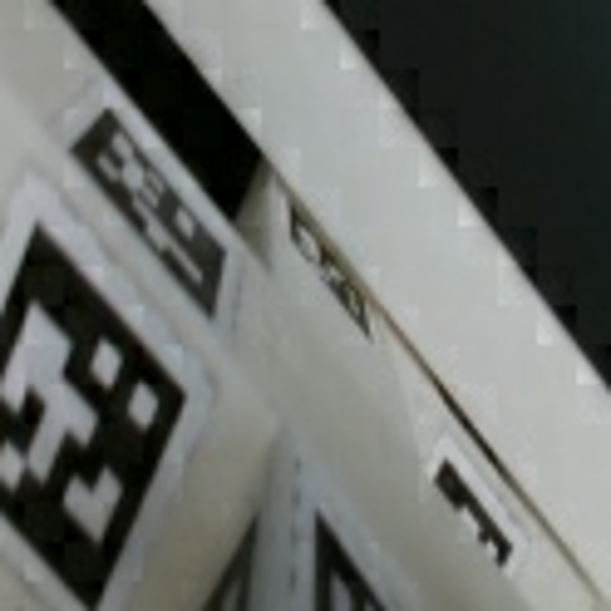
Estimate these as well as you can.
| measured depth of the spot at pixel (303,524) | 3.2 inches |
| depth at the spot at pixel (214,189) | 7.4 inches |
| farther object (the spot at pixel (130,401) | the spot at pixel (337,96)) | The spot at pixel (337,96) |
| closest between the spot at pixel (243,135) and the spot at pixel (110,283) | The spot at pixel (110,283) |
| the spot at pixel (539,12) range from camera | 7.3 inches |
